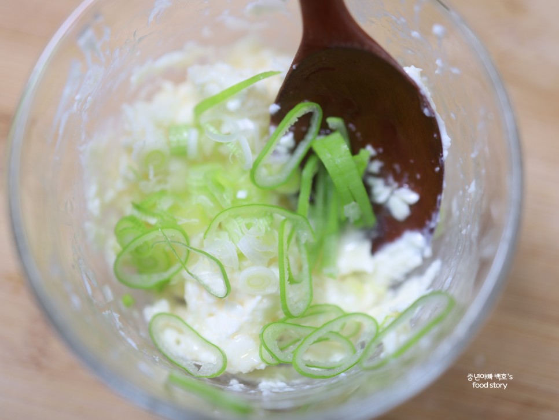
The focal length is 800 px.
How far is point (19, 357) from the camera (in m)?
0.224
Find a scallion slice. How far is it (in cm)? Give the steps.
Pixel: (260, 213)
Endpoints: (217, 214), (308, 221)
Span in pixels = √((308 - 217)² + (221 - 214)²) = 91 px
True span ≈ 2.2 cm
Distance from the camera = focal length × true span / span in pixels = 800 × 2.2 / 91 = 19.3 cm
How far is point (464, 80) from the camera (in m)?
0.190
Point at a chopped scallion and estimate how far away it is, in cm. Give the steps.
Pixel: (283, 159)
Endpoints: (258, 186), (316, 104)
Span in pixels = √((316 - 258)² + (186 - 104)²) = 100 px
True span ≈ 2.6 cm
Distance from the camera = focal length × true span / span in pixels = 800 × 2.6 / 100 = 20.8 cm
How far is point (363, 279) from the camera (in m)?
0.206
